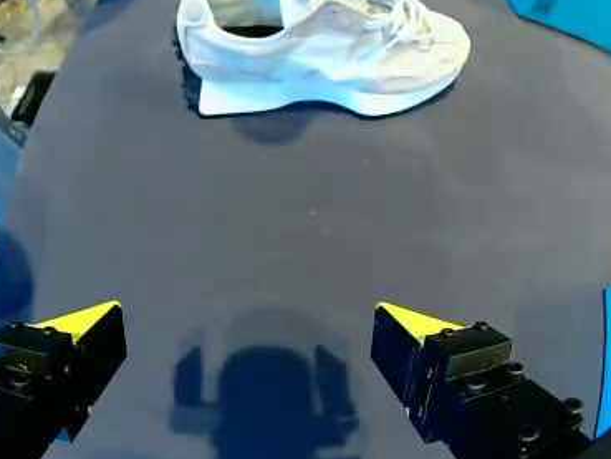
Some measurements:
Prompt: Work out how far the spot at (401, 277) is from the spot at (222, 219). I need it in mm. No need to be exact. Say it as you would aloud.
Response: one hundred fifty-two millimetres

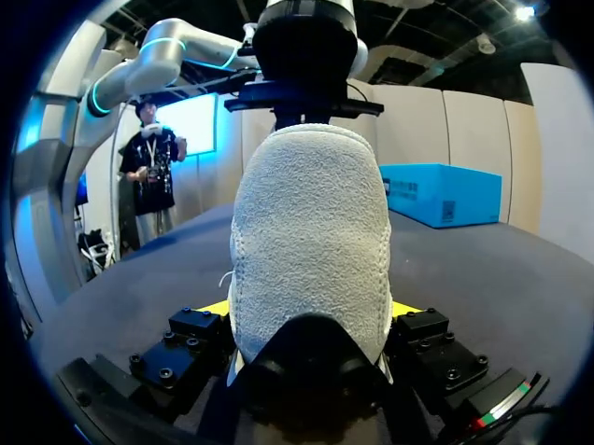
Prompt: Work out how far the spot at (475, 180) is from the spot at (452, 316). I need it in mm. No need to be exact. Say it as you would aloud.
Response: four hundred nine millimetres

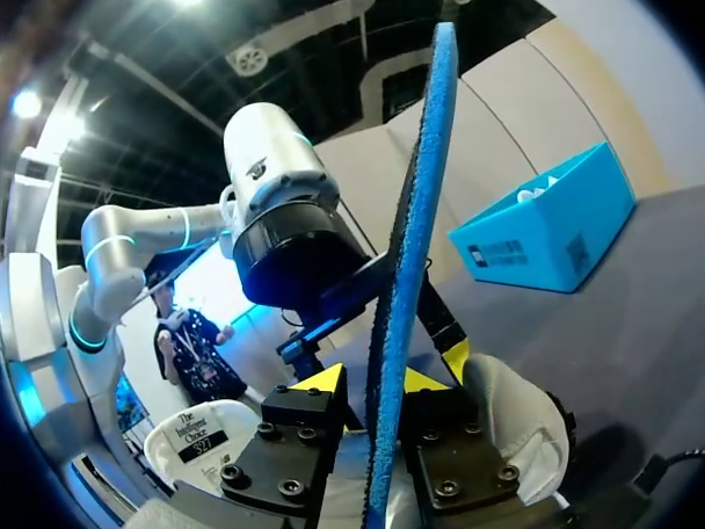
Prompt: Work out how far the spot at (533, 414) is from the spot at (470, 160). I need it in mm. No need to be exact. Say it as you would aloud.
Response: one thousand nine hundred seventy-two millimetres

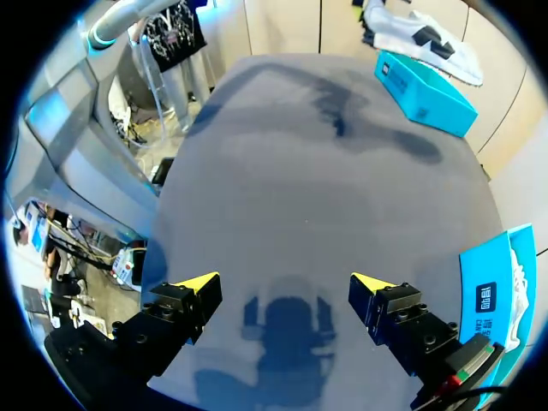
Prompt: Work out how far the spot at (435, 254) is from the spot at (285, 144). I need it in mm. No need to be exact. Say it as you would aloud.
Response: three hundred eighty millimetres

